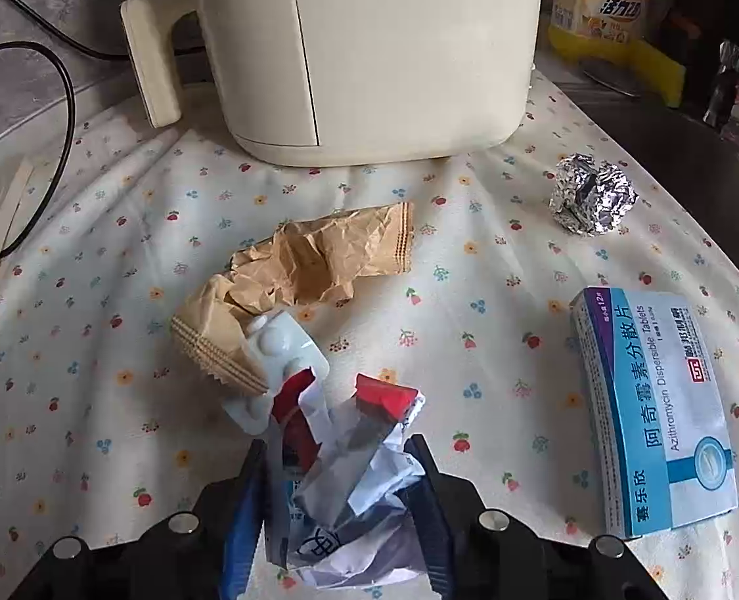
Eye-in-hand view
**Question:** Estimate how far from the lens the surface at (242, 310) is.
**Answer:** Around 14.2 cm.

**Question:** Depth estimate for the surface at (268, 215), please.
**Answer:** Around 21.5 cm.

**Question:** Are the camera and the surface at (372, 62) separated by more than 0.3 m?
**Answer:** Nope.

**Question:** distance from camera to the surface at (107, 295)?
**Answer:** Around 18.6 cm.

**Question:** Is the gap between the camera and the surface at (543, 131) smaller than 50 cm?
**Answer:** Yep.

